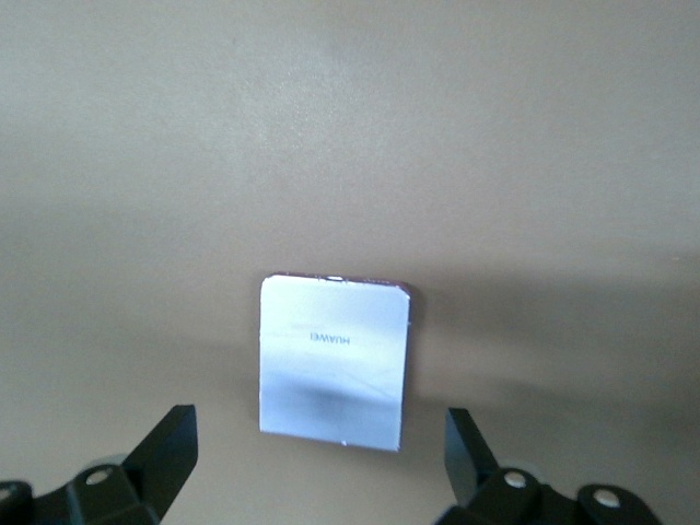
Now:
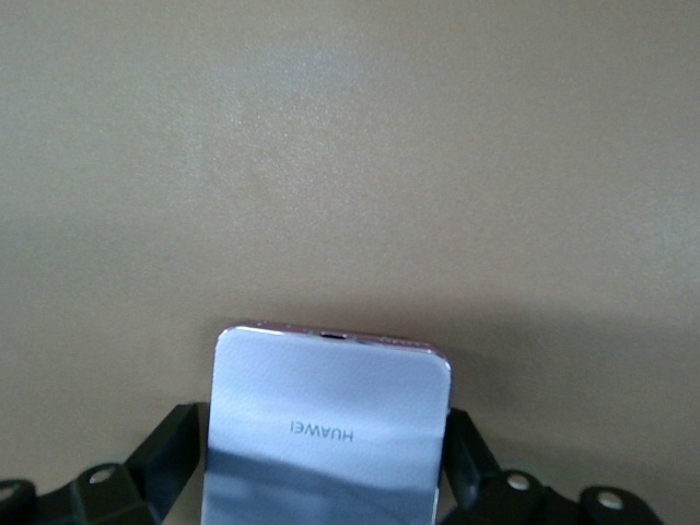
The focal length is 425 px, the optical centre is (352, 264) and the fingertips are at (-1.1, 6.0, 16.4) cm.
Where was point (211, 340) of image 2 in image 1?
[258, 286]
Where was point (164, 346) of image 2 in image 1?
[226, 291]
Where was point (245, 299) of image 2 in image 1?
[278, 258]
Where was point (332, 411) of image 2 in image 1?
[335, 326]
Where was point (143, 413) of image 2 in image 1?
[217, 335]
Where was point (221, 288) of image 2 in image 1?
[261, 251]
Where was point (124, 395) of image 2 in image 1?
[204, 324]
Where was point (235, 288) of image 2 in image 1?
[271, 251]
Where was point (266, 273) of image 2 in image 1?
[291, 241]
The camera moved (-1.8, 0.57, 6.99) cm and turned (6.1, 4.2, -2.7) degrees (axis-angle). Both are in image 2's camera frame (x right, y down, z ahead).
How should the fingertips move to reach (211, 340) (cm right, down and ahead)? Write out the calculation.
In image 1: (258, 286)
Lens distortion: small
Without the rotation = (258, 286) rotated by (-6.1, -4.2, 2.7) degrees = (221, 327)
Shift in y = 327 - 340 = -13 px
Pixels from centre = 327 - 264 = 63 px
Depth = (focal length * move down - pixels from centre * move ahead) / shift = (425 * 0.57 - 63 * 6.99) / (-13) = (242.25 - 440.37) / (-13) = -198.12 / (-13) = 15.2 cm
Right of the camera = (x - centre x) * depth / focal length = (211 - 352) * 15.2 / 425 = -5.0 cm
Down from the camera = (y - centre y) * depth / focal length = (340 - 264) * 15.2 / 425 = 2.7 cm
Offset = (right, down, depth) - fingertips = (-5.0, 2.7, 15.2) - (-1.1, 6.0, 16.4) = (-3.9, -3.3, -1.2) cm
Between the fingers? no
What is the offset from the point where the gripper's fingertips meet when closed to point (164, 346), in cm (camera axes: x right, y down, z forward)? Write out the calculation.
In image 1: (226, 291)
Lens distortion: small, but the point shifts too little to triangulate reliably
Depth by eye ≈ 14.8 cm
Right of the camera = (x - centre x) * depth / focal length = (164 - 352) * 14.8 / 425 = -6.5 cm
Down from the camera = (y - centre y) * depth / focal length = (346 - 264) * 14.8 / 425 = 2.9 cm
Offset = (right, down, depth) - fingertips = (-6.5, 2.9, 14.8) - (-1.1, 6.0, 16.4) = (-5.4, -3.1, -1.6) cm
Between the fingers? no
